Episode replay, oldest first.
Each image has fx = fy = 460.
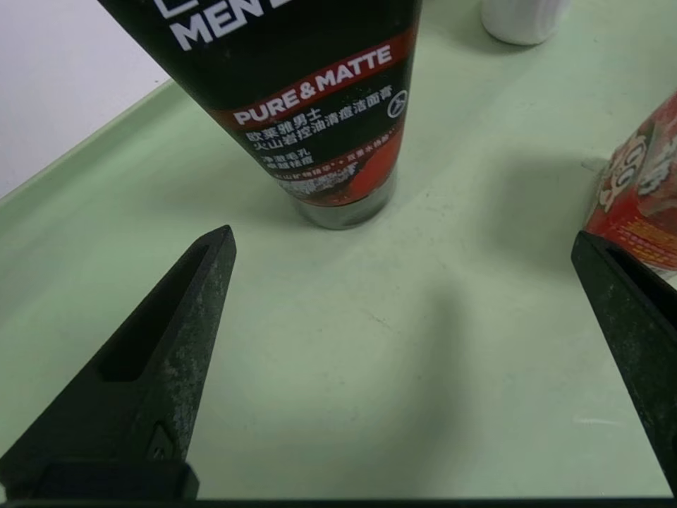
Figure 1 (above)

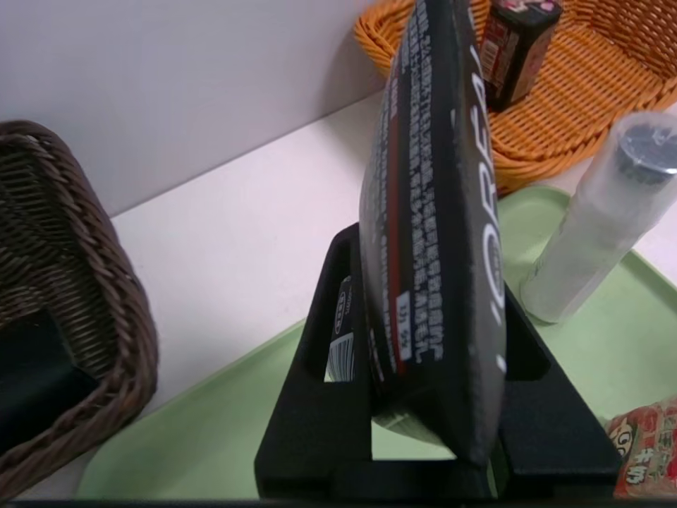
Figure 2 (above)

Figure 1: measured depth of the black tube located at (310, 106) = 4.9 inches
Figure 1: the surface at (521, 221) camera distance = 7.3 inches
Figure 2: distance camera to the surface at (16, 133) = 10.4 inches
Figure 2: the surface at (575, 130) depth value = 14.9 inches
